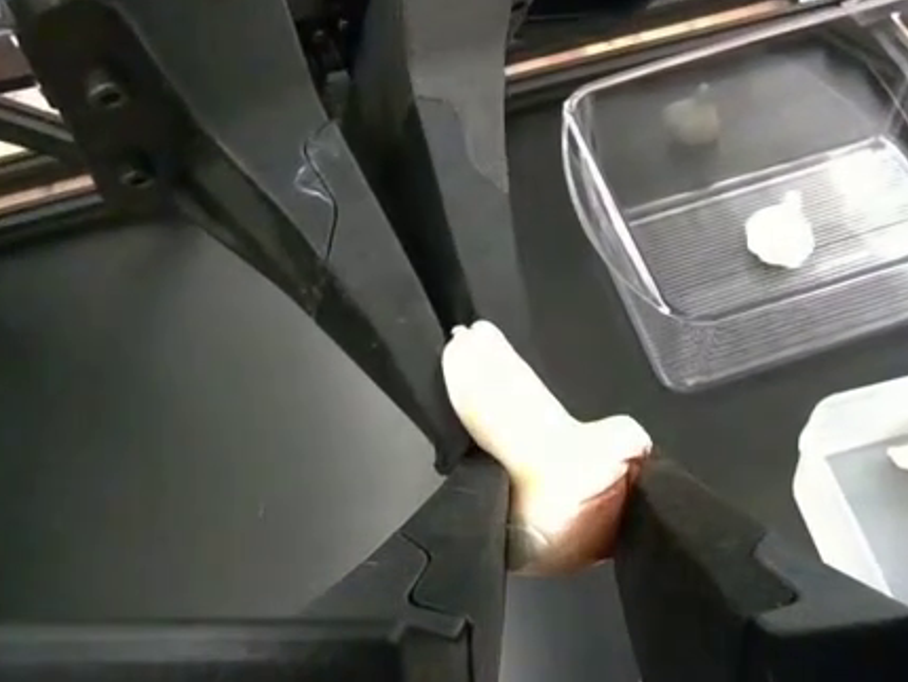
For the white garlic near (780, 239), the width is 41 mm.
